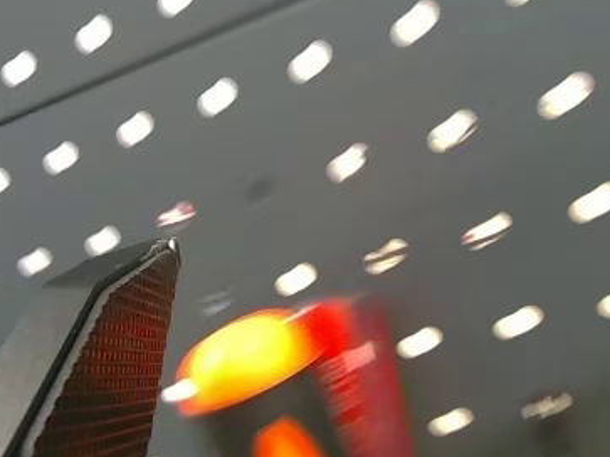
Input: Pixel (197,217) and pixel (121,442): which one is nearer to the camera?
Output: Pixel (121,442).
Input: depth of pixel (145,155)
In meters, please. No need to be exact.
Output: 0.19 meters.
Input: which one closer to camera, pixel (96,422) or pixel (148,153)?
Output: Pixel (96,422).
